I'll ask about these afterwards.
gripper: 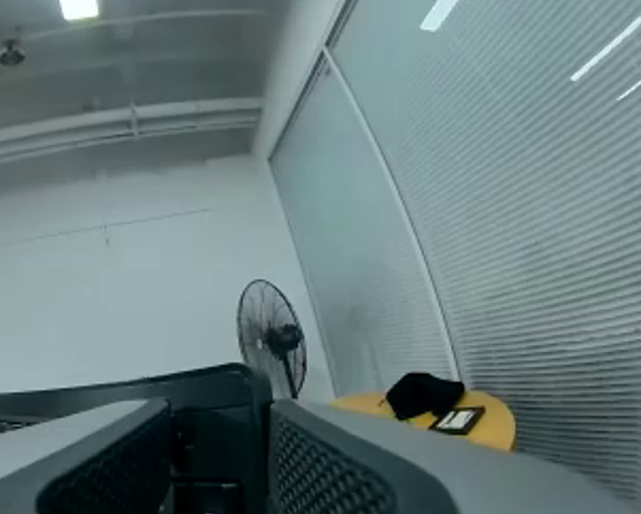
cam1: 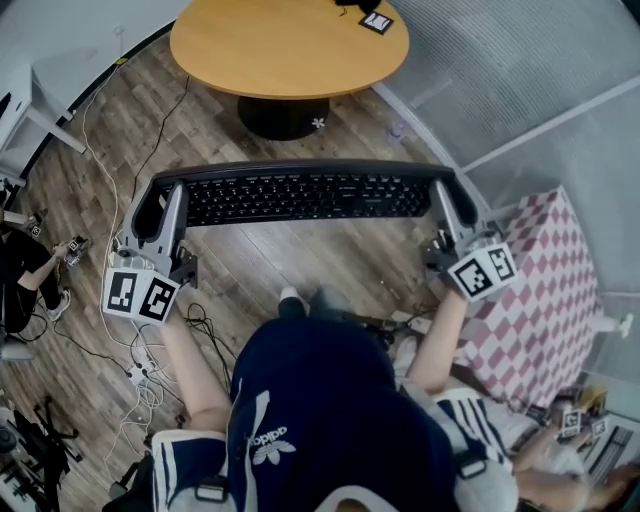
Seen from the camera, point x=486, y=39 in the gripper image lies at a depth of 84 cm.
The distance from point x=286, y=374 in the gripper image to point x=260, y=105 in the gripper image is 184 cm.
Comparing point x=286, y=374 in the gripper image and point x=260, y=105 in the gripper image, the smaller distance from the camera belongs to point x=286, y=374 in the gripper image.
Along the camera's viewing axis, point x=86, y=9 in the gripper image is 103 cm out.
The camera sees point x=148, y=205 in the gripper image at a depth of 210 cm.
